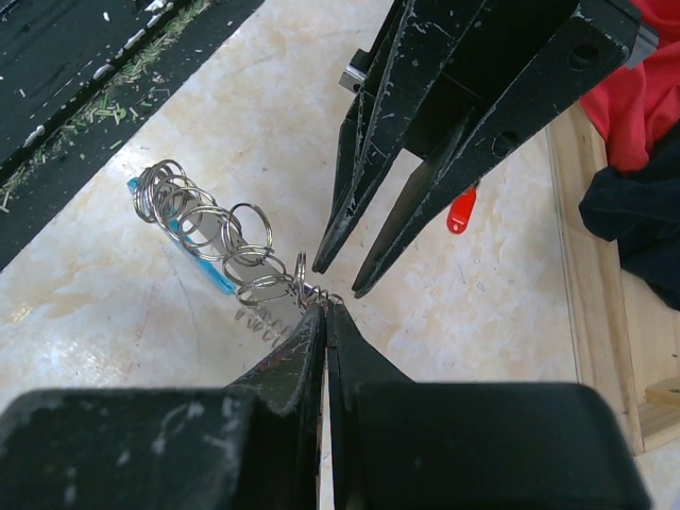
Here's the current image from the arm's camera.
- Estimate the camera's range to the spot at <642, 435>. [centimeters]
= 41.1
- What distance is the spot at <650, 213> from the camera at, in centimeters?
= 29.8
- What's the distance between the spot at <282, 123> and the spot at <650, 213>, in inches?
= 11.2
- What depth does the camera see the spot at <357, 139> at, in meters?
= 0.175
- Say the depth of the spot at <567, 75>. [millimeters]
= 123
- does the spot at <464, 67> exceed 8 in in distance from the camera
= No
